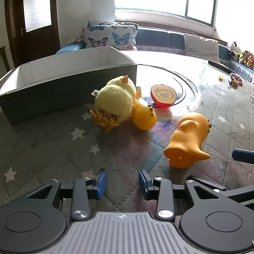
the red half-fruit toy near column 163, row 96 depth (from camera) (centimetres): 27.3
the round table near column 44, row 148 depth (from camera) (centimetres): 19.3
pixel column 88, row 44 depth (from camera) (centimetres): 144.4
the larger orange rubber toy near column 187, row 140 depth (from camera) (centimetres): 16.1
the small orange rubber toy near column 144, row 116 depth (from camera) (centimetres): 20.9
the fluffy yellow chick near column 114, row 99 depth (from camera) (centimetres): 19.2
